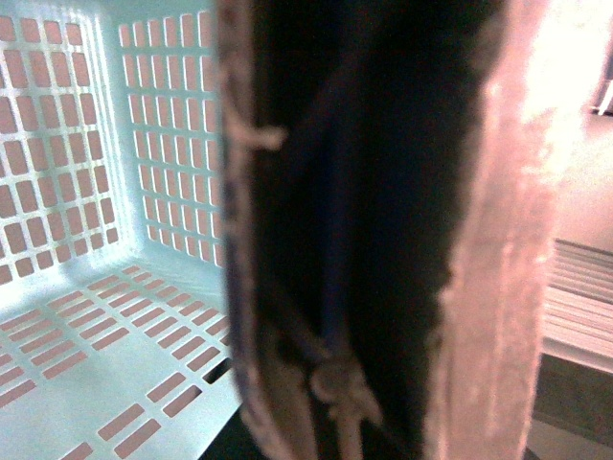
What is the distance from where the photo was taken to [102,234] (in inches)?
12.54

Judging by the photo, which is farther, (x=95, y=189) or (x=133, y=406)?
(x=95, y=189)

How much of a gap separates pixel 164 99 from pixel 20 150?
3.97 inches

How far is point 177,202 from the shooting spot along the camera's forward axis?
309 mm

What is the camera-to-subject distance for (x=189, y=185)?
29.6 cm

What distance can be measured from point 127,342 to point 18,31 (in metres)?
0.209

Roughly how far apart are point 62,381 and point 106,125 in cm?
18.6

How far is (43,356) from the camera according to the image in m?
0.245

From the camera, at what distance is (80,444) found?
7.79 inches

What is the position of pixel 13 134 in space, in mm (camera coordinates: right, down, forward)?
(-192, -66, 249)

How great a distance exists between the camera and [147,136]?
11.74 inches

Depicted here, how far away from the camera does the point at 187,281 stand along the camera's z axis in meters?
0.314

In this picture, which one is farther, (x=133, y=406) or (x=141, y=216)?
(x=141, y=216)

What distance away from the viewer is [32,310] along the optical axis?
0.279 m

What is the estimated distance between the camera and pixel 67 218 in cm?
29.2

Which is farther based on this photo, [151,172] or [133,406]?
[151,172]

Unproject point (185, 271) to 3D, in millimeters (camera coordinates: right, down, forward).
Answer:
(-101, 31, 321)

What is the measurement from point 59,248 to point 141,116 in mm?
120

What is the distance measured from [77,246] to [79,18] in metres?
0.166

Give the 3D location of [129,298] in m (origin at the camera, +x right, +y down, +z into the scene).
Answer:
(-0.138, 0.049, 0.298)

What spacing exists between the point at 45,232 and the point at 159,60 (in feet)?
0.498
